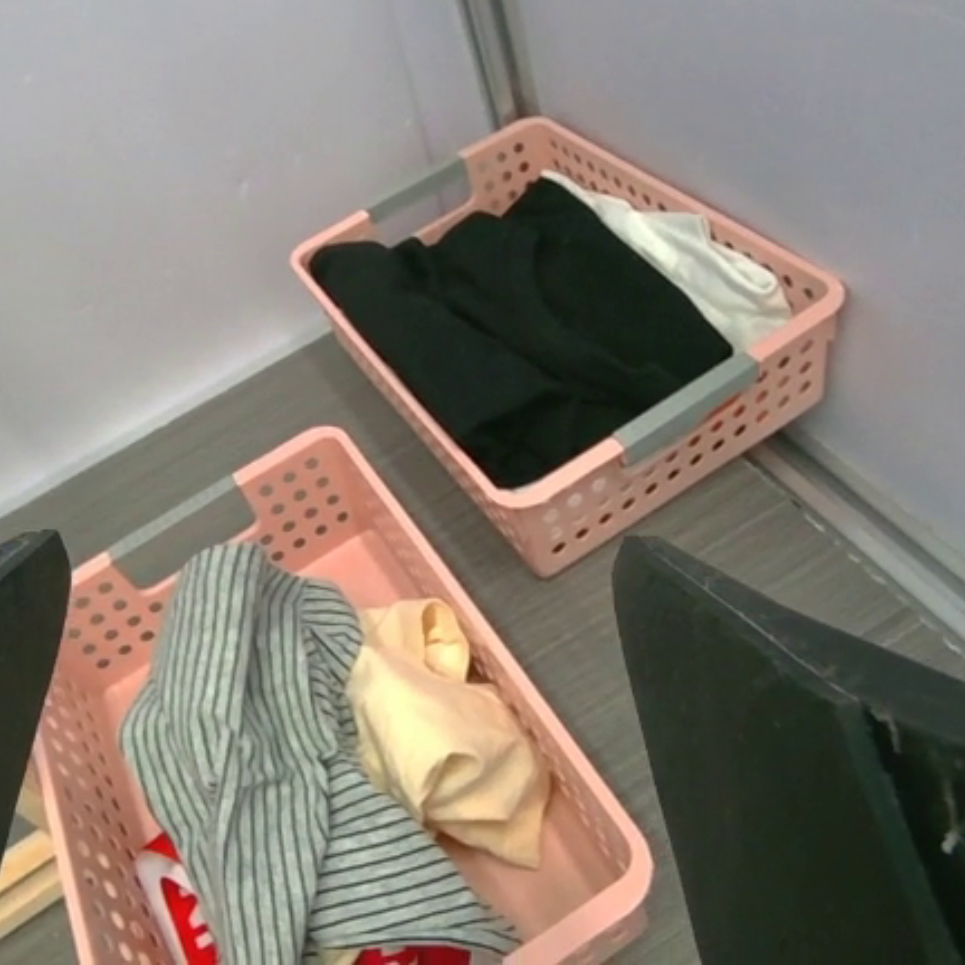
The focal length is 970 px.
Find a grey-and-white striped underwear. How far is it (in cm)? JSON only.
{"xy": [320, 870], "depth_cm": 36.7}
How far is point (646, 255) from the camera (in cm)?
57.1
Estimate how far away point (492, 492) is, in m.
0.466
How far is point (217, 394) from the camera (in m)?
0.725
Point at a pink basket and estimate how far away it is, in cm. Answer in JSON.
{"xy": [557, 517], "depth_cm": 48.3}
